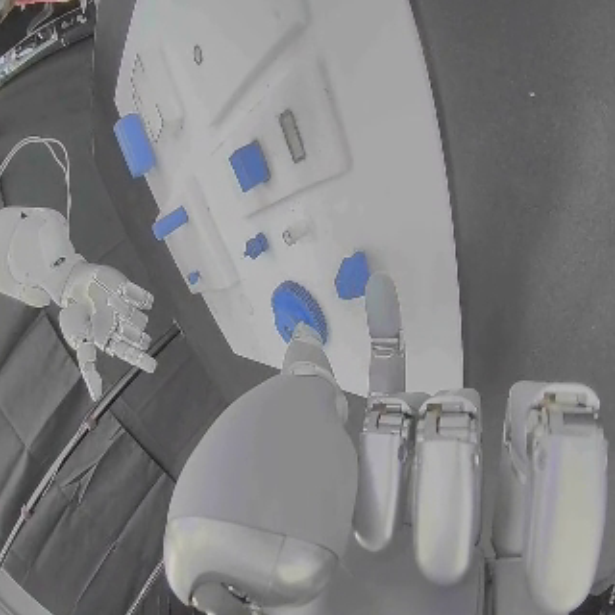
1. Is the gear at (298, 312) more distant from the camera than 43 centimetres? (Y/N)
N
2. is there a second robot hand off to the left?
yes, there is
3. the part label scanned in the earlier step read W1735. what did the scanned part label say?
W1735
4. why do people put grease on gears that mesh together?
it cuts down friction and wear between the teeth.
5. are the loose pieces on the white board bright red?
no, they're blue
6. Which is farther out, the board at (362, 133) or point (131, 273)?
Point (131, 273)
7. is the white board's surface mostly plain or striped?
plain
8. Along the viewing direction, how far away is point (442, 266), in centimetres?
12.7 centimetres
